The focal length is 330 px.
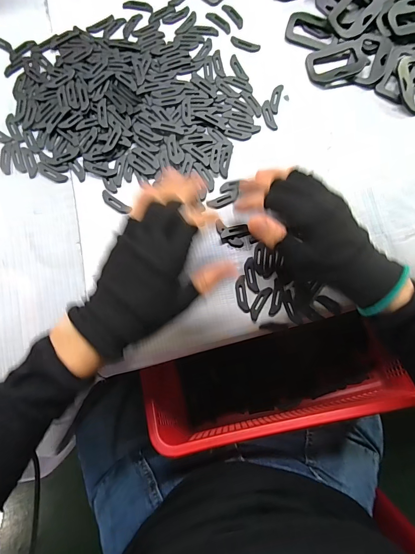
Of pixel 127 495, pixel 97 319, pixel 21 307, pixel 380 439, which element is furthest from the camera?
pixel 380 439

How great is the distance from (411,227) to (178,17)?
35.5 cm

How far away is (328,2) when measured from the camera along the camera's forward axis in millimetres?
384

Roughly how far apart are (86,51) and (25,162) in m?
0.146

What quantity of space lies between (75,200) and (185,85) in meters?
0.174

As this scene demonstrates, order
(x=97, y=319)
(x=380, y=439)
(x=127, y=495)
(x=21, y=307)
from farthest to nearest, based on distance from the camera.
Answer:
(x=380, y=439), (x=127, y=495), (x=21, y=307), (x=97, y=319)

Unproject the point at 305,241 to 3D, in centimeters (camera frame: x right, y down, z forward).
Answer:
(8.4, -3.0, 27.9)

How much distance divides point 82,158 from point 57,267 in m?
0.118

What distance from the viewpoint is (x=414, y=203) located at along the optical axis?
1.115 feet

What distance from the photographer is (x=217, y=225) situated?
0.336m

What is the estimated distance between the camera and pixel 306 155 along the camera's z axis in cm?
35.1

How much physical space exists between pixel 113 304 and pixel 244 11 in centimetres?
37.8

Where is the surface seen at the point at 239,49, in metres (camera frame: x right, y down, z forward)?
(0.037, -0.261, 0.376)

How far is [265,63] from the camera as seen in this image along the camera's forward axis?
1.225 feet

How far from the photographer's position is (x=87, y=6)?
1.270ft

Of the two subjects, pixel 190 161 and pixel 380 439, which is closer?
pixel 190 161

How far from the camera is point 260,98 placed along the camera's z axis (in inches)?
14.30

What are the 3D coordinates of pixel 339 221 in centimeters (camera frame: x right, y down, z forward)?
(10.9, -4.5, 27.0)

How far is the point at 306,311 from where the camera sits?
0.321 meters

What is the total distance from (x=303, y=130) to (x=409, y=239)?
160 millimetres

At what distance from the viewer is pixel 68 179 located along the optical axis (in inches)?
13.50

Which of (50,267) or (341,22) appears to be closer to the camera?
(50,267)
